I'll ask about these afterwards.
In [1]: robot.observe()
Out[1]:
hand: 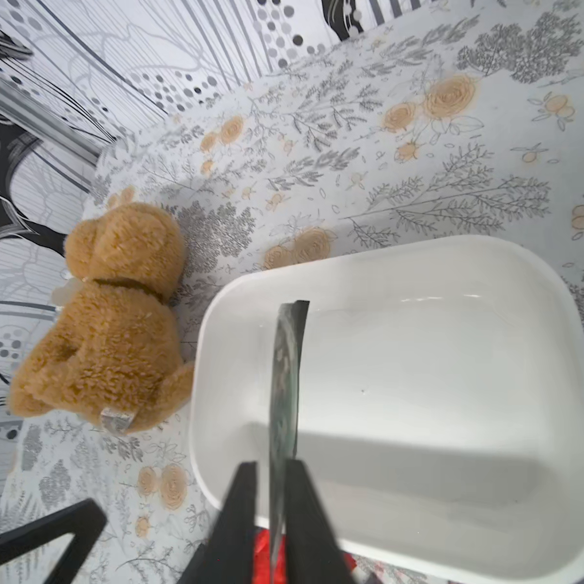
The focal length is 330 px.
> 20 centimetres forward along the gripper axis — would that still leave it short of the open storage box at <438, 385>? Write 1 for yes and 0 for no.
0
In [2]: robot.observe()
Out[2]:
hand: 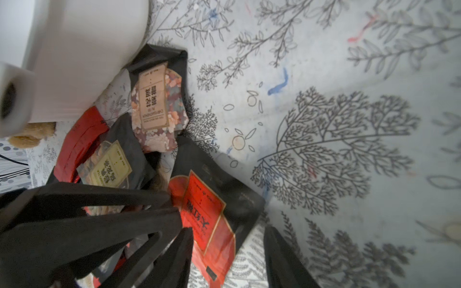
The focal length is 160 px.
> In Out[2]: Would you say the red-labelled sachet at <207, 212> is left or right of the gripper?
left
